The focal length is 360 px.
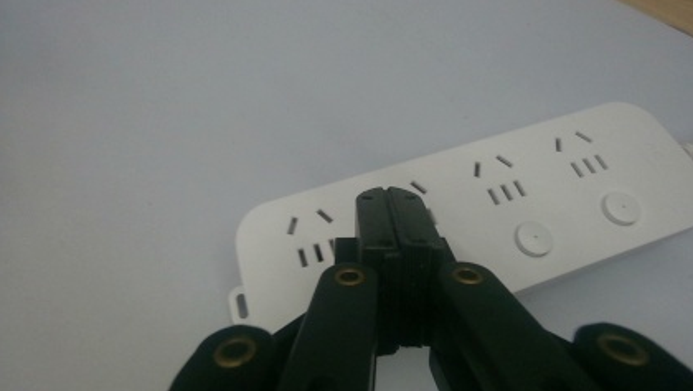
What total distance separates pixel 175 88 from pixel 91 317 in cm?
13.4

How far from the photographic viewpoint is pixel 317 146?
0.656 feet

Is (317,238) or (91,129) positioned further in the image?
(91,129)

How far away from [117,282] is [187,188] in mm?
54

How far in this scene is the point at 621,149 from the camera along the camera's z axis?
163 mm

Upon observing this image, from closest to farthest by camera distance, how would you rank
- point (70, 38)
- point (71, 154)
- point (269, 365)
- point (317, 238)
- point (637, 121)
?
point (269, 365)
point (317, 238)
point (637, 121)
point (71, 154)
point (70, 38)

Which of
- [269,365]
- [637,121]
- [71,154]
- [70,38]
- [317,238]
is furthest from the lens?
[70,38]

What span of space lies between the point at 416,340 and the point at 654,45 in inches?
10.96

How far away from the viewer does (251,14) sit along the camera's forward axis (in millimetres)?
248

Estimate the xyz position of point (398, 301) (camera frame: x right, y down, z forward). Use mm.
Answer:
(11, 23, 78)

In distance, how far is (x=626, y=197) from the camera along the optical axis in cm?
15.1

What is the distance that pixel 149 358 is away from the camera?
15.2 cm

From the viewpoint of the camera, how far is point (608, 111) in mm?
172

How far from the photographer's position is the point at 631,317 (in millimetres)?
161

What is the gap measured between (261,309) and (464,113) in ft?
0.514

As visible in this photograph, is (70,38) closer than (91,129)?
No

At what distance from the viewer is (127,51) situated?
23.1 centimetres

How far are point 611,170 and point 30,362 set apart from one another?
0.264 metres

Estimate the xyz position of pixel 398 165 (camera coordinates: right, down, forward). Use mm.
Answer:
(23, -13, 159)

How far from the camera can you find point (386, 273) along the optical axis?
7.8cm

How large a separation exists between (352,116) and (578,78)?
146mm

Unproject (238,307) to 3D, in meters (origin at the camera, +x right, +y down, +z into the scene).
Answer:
(-0.047, 0.048, 0.154)

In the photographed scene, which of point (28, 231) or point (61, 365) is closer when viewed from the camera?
point (61, 365)
